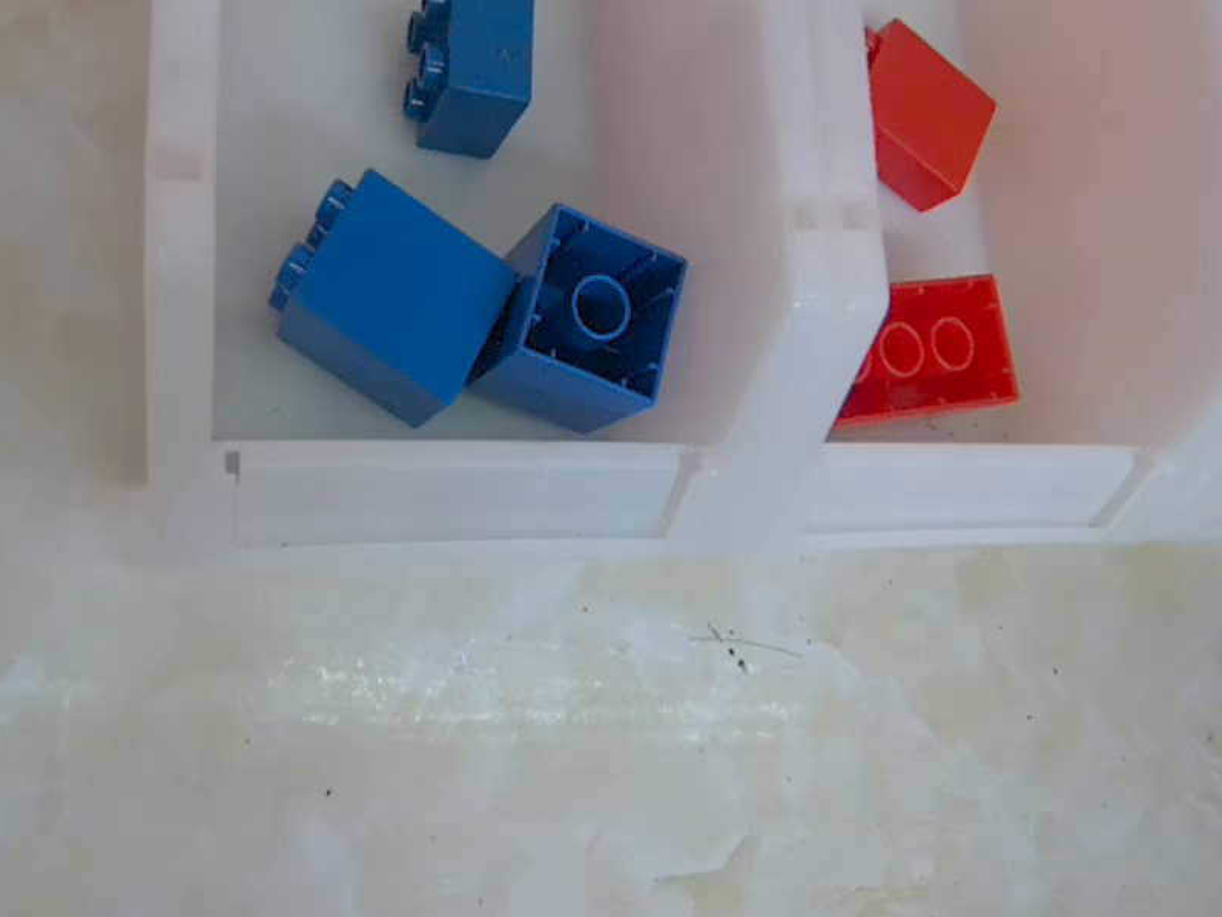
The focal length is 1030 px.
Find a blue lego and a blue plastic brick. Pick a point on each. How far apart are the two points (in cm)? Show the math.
Blue lego: at (465, 100), depth ≈ 22.9 cm
Blue plastic brick: at (393, 292), depth ≈ 21.2 cm
Gap across the image ≈ 4.4 cm
Depth gap = 22.9 - 21.2 = 1.7 cm
Distance = √(gap across the image² + depth gap²) = √(4.4² + 1.7²) = 4.7 cm
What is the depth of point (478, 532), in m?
0.208
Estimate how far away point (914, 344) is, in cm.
25.9
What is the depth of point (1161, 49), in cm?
24.8
